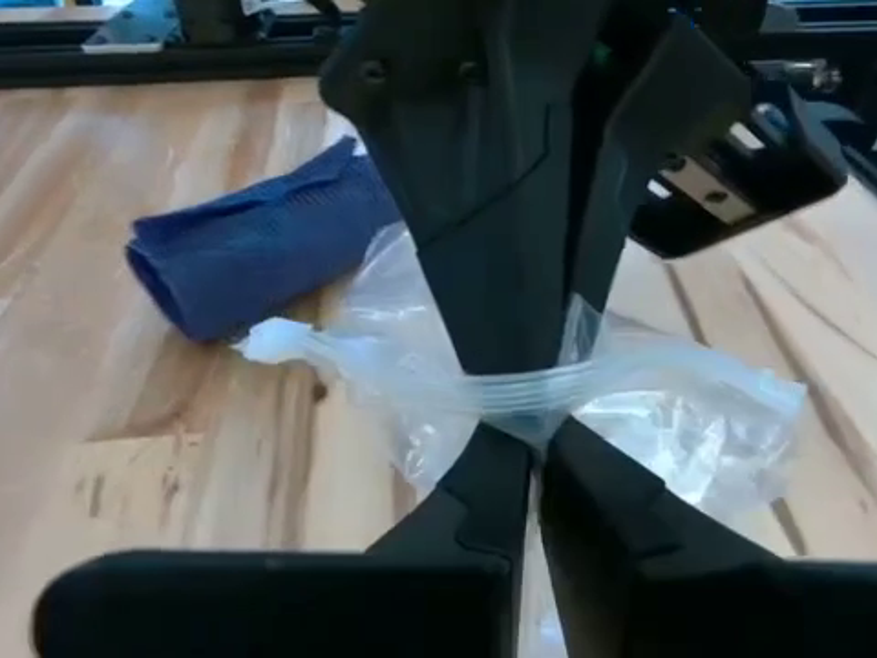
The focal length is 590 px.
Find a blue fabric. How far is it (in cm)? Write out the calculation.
Location: (227, 256)
Opposite edges: (244, 190), (288, 300)
Apparent size = sqrt((288 - 244)^2 + (300 - 190)^2) = 118 px
Physical size: about 4.4 cm
Distance = focal length * physical size / apparent size = 590 * 4.4 / 118 = 22.0 cm
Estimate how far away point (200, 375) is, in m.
0.21
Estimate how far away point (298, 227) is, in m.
0.22
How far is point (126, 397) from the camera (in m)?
0.21
